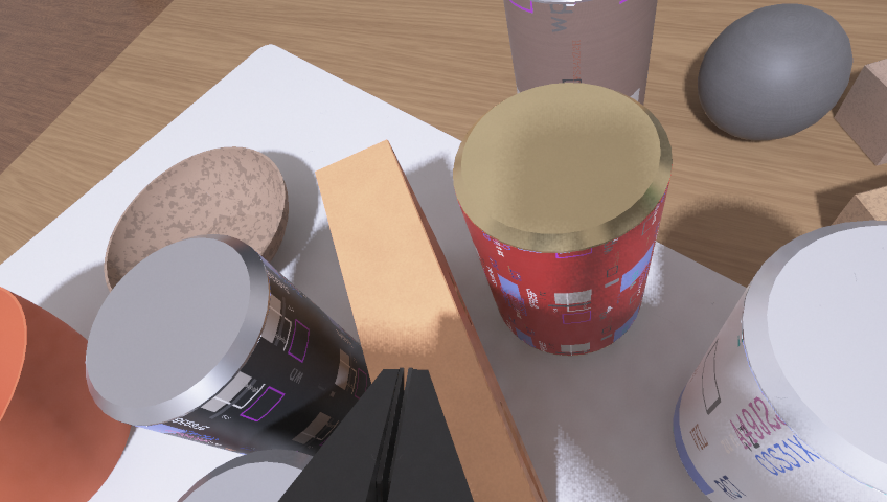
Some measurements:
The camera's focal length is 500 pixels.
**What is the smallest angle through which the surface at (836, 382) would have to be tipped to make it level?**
~0°

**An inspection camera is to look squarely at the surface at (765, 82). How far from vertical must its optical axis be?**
~53°

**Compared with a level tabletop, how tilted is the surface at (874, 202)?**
~0°

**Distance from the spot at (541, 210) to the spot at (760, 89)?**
~15.5 centimeters

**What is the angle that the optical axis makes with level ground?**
~57°

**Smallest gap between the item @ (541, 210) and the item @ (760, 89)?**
~8.0 centimeters

